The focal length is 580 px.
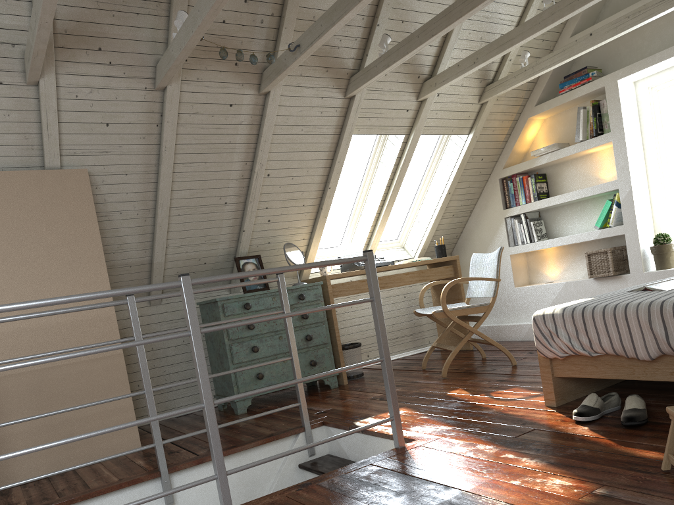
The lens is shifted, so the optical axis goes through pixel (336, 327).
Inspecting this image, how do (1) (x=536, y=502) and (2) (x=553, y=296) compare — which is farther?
(2) (x=553, y=296)

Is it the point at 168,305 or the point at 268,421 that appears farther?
the point at 168,305

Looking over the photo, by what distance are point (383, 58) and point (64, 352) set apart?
2.32 metres

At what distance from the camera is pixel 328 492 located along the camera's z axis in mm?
2004

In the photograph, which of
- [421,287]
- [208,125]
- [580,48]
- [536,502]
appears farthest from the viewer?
[421,287]

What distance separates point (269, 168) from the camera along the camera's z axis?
3747 mm

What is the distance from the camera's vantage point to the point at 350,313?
4.90 meters

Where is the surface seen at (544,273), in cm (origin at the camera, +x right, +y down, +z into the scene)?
(177, -47, 495)

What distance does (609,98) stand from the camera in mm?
4004

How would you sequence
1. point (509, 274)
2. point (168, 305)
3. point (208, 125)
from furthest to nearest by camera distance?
point (509, 274)
point (168, 305)
point (208, 125)

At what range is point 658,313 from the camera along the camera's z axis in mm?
2101

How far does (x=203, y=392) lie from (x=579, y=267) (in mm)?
3681

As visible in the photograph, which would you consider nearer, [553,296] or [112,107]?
[112,107]

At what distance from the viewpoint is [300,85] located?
3.44m

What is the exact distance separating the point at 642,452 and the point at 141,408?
3130 millimetres

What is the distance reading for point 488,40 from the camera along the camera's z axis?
3917 mm

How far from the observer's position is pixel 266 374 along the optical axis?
12.6 feet

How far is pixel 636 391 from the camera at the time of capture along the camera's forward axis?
8.67ft

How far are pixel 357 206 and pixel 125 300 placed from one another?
2.53 m

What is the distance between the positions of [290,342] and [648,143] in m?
2.95

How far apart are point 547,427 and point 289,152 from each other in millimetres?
2386

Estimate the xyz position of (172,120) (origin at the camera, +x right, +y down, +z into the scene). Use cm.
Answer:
(-89, -113, 315)

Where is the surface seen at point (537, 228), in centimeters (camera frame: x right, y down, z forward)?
(165, -82, 476)
